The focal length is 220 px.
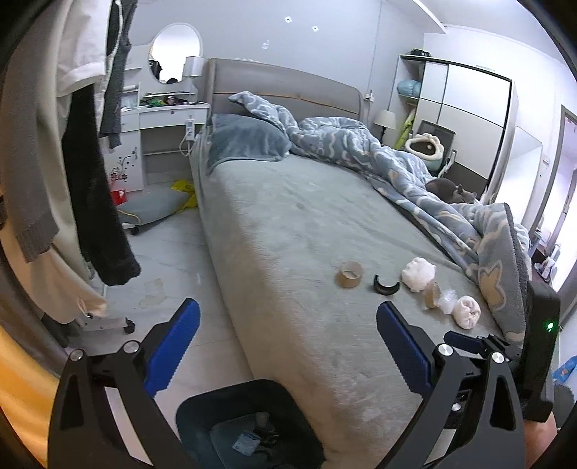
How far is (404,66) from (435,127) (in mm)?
1037

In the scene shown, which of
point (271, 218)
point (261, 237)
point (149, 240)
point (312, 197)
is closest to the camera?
point (261, 237)

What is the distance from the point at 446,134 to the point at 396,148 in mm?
849

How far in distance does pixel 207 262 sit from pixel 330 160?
80.8 cm

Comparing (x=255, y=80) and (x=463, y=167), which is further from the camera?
(x=463, y=167)

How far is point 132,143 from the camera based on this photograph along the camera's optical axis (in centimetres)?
111.5

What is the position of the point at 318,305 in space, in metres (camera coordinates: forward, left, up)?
(0.339, -0.051, -0.105)

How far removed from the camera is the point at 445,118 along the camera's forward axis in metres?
1.620

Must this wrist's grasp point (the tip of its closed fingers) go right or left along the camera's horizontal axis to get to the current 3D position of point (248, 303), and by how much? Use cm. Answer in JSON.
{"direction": "left", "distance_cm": 8.7}

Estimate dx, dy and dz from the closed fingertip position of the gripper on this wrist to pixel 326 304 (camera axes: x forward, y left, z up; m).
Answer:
(0.207, -0.063, -0.069)

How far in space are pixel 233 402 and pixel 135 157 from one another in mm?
1530

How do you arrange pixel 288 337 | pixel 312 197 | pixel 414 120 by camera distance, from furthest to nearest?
1. pixel 414 120
2. pixel 312 197
3. pixel 288 337

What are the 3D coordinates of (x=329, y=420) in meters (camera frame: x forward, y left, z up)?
(0.232, -0.060, -0.259)

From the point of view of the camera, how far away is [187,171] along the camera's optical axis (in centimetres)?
162.9

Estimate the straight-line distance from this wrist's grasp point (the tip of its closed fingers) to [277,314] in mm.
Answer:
257

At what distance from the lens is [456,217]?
1.754 feet

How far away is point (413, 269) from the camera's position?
380 millimetres

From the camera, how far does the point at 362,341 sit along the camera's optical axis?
10.99 inches

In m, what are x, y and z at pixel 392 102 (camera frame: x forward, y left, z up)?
(2.155, -1.317, 1.694)

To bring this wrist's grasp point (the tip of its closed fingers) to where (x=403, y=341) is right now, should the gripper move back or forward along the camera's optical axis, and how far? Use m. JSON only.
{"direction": "back", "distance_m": 0.054}

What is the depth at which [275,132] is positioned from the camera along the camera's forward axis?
105.8 centimetres

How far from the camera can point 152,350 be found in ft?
0.213

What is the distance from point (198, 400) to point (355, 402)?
279 mm

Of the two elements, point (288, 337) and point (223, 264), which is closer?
point (288, 337)

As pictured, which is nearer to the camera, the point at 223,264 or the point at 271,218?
the point at 271,218

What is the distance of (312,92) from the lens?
1.632 meters

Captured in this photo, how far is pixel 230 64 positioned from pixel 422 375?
1.900 metres
